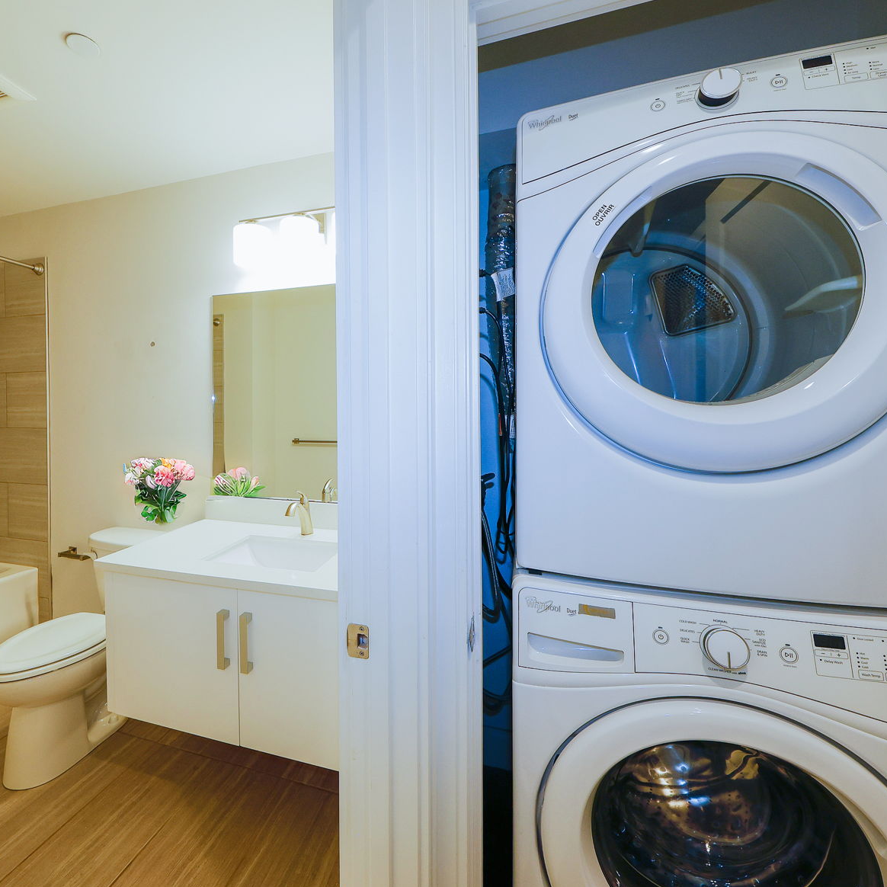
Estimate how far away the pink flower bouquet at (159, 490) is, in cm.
204.1
